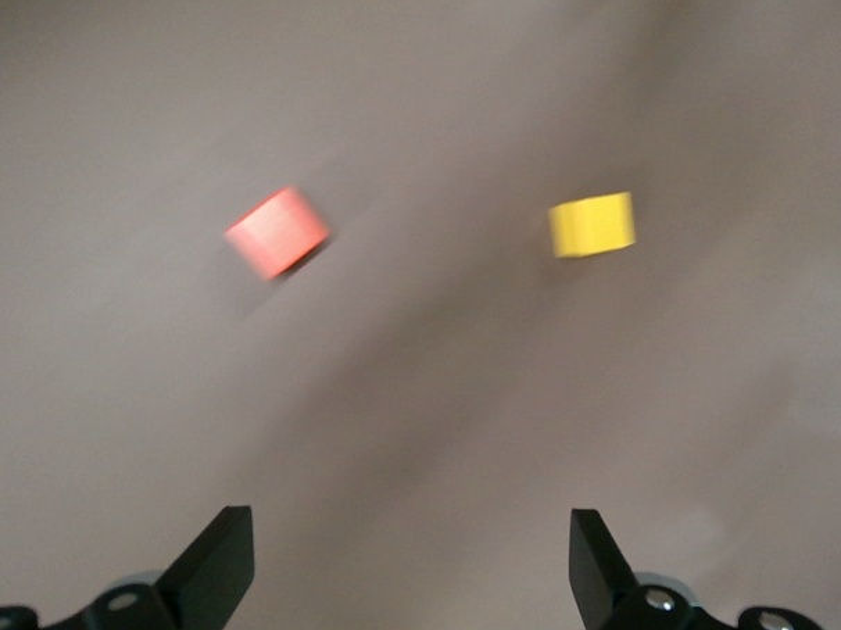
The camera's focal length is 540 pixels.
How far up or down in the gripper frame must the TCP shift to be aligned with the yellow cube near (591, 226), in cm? Shift 11.5 centimeters up.
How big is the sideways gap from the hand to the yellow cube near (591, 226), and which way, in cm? Best guess: 14.5 centimeters to the right.
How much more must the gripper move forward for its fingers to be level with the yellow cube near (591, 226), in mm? Estimated 355 millimeters.
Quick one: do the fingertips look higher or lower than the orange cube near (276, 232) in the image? In the image, the fingertips appear lower than the orange cube near (276, 232).
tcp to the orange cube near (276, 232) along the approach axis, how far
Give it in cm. The orange cube near (276, 232) is 26.0 centimeters ahead.
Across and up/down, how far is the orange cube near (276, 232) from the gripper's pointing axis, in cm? You'd move 12.2 centimeters to the left and 10.4 centimeters up.
